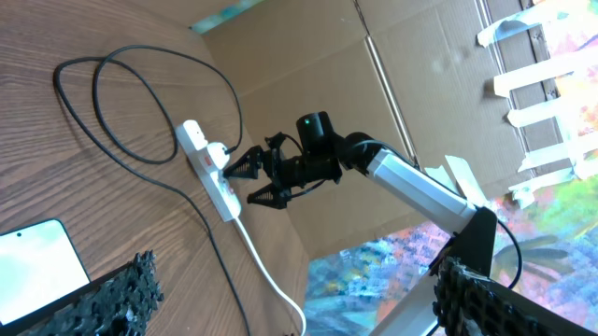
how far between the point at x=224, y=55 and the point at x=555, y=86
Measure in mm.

roughly 940 mm

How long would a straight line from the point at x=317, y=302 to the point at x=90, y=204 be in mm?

Estimated: 929 mm.

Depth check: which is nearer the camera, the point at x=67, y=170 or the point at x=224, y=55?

The point at x=67, y=170 is in front.

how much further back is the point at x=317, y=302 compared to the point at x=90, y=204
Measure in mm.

Roughly 760 mm farther from the camera.

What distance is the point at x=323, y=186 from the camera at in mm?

It's roughly 965 mm from the lens.

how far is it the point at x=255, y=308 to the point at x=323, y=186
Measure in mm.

About 472 mm apart.

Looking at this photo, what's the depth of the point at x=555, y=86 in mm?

It's 826 mm away.

